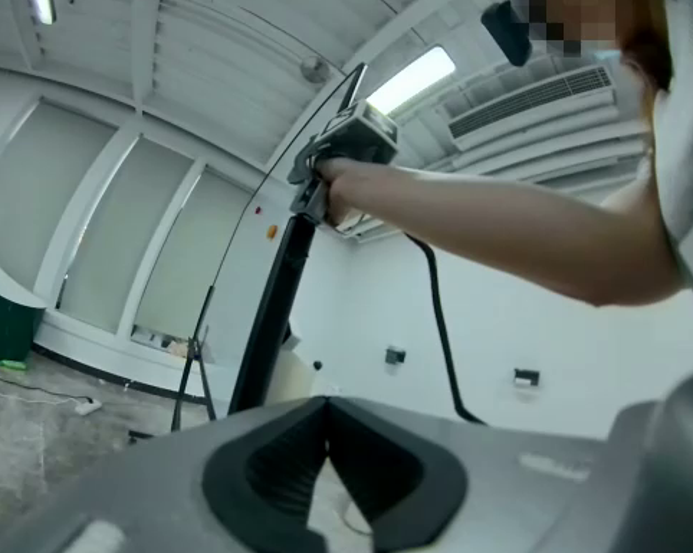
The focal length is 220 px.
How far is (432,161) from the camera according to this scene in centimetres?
183.4

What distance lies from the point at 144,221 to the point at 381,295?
8.095 feet

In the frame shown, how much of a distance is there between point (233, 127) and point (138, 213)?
1255 mm

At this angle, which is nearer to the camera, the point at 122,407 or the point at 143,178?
the point at 122,407

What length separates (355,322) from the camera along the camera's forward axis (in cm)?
235.8

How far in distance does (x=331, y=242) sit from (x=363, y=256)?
43.8 cm

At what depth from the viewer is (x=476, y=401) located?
124.0cm

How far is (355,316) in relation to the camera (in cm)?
239.8

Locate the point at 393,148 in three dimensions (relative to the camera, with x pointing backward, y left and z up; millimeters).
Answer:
(-226, -54, 142)

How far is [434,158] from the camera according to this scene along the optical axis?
179.3 cm

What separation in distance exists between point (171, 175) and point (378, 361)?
275.9 cm

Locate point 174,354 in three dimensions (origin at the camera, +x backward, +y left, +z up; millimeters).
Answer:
(-1539, 1562, -705)

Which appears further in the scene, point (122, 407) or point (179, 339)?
point (179, 339)

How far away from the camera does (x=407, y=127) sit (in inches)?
61.93

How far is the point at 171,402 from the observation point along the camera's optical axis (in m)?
1.310

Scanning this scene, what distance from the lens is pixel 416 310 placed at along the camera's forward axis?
190.0cm

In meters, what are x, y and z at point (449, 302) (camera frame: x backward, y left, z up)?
(-1.718, -0.842, -0.201)

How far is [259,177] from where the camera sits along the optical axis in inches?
86.72

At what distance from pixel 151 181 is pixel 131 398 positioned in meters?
2.013

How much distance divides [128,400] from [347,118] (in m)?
2.139
